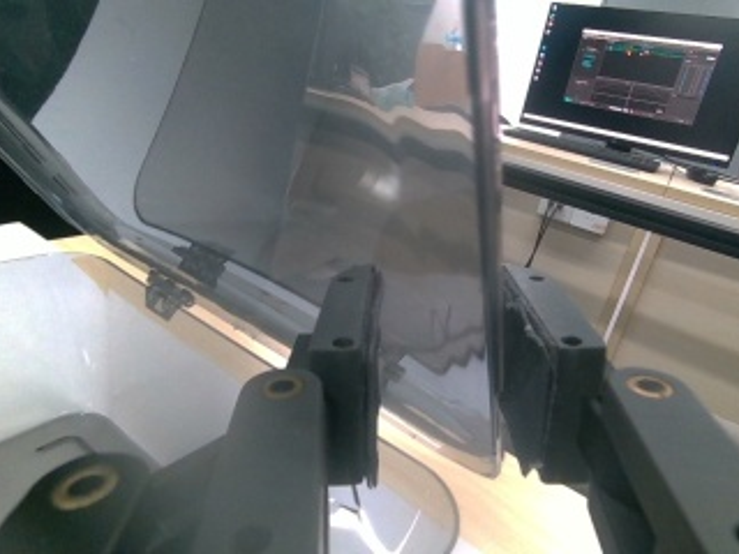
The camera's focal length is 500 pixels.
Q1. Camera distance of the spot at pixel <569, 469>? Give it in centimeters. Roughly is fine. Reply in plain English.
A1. The distance between the lens and the spot at pixel <569, 469> is 8 centimeters.

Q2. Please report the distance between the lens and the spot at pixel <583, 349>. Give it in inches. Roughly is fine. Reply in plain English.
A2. The spot at pixel <583, 349> appears at a camera distance of 3 inches.

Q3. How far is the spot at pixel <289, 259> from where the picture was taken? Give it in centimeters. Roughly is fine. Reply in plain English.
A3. The spot at pixel <289, 259> has a depth from the camera of 14 centimeters.

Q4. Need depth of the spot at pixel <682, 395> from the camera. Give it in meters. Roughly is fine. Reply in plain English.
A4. The z-distance from the camera to the spot at pixel <682, 395> is 0.06 meters.

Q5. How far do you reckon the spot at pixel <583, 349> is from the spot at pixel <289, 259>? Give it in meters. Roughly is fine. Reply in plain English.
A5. The segment joining the spot at pixel <583, 349> and the spot at pixel <289, 259> has a length of 0.09 meters.

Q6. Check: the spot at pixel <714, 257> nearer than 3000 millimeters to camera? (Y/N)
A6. Y

